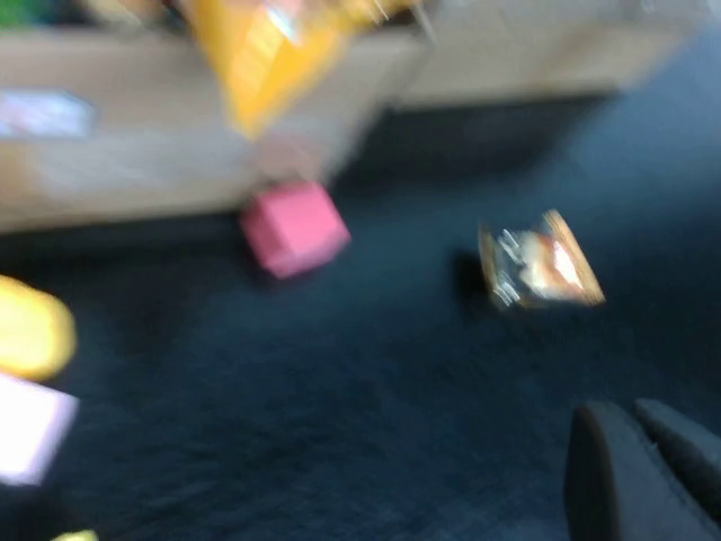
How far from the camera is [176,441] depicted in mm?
346

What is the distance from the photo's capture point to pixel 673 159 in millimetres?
589

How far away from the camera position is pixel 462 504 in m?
0.384

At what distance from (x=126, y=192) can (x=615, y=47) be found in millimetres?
368

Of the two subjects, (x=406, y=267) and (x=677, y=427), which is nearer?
(x=677, y=427)

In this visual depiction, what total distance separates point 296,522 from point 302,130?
20.1 centimetres

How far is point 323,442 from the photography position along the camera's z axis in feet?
1.220

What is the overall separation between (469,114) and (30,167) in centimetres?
32.5

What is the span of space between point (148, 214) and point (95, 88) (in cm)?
13.2

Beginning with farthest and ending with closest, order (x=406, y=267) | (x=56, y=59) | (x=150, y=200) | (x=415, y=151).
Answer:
(x=415, y=151) > (x=406, y=267) > (x=150, y=200) > (x=56, y=59)

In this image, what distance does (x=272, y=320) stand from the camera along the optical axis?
0.394 metres

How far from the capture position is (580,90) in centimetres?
56.6

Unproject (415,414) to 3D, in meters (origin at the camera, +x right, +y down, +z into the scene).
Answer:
(0.035, 0.079, 0.398)

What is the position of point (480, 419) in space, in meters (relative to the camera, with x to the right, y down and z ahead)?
(0.075, 0.084, 0.411)

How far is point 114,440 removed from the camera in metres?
0.338

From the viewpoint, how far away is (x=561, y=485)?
0.412 m

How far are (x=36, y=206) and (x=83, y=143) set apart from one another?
6.4cm

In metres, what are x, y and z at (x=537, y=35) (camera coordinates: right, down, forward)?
(0.121, -0.162, 0.454)

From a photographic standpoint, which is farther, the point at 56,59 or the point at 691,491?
the point at 56,59

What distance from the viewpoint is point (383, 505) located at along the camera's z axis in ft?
1.207

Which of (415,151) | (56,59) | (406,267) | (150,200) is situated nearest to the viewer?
(56,59)

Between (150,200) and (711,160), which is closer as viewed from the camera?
(150,200)

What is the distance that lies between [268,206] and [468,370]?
15.9 cm
